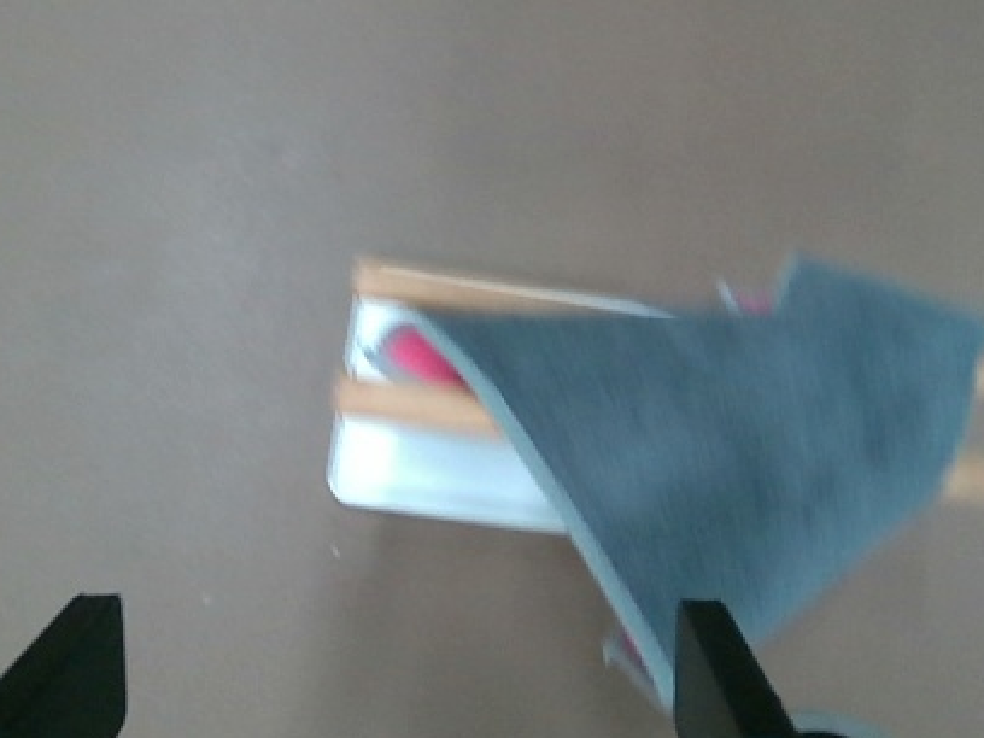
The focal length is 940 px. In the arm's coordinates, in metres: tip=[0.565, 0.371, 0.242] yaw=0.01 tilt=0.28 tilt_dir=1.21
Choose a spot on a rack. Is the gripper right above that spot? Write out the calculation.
Rack: at (411, 473)
Going straight down, the gripper lands at: (383, 505)
Gap right in the image ≈ 0.011 m
Gap up in the image ≈ 0.013 m
Image right, in the arm's axes = (cos(yaw), sin(yaw)) = (cos(0.01), sin(0.01)) = (1.000, 0.010)
Image up, in the arm's axes = (-sin(yaw), cos(yaw)) = (-0.010, 1.000)
Move = gap right × image right + gap up × image up = 0.011 × (1.000, 0.010) + 0.013 × (-0.010, 1.000) = (0.011, 0.013) m
Goal = tip + move = (0.565, 0.371) + (0.011, 0.013) = (0.576, 0.384) m
Distance to move = √(0.011² + 0.013²) = 0.017 m
Lined up (within 0.02 m)? 0.017 < 0.02, so yes
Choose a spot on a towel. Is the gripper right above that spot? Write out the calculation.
Towel: at (744, 444)
Going straight down, the gripper lands at: (383, 505)
Gap right in the image ≈ 0.092 m
Gap up in the image ≈ 0.027 m
Image right, in the arm's axes = (cos(yaw), sin(yaw)) = (cos(0.01), sin(0.01)) = (1.000, 0.010)
Image up, in the arm's axes = (-sin(yaw), cos(yaw)) = (-0.010, 1.000)
Move = gap right × image right + gap up × image up = 0.092 × (1.000, 0.010) + 0.027 × (-0.010, 1.000) = (0.092, 0.028) m
Goal = tip + move = (0.565, 0.371) + (0.092, 0.028) = (0.657, 0.399) m
Distance to move = √(0.092² + 0.028²) = 0.096 m
Lined up (within 0.02 m)? 0.096 ≥ 0.02, so no
